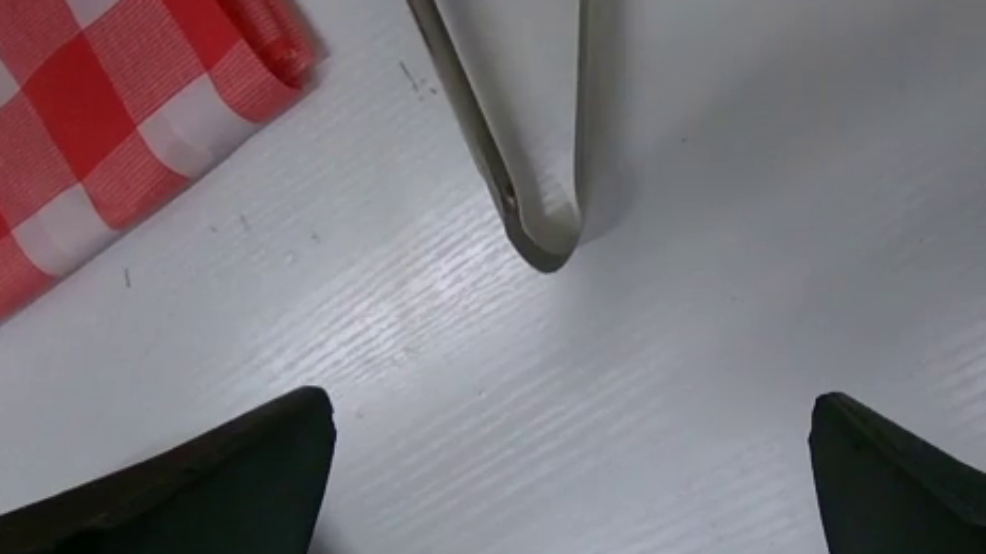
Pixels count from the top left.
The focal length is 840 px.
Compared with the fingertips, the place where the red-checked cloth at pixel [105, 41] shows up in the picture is higher.
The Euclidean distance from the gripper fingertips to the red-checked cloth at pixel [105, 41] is 18.6cm.
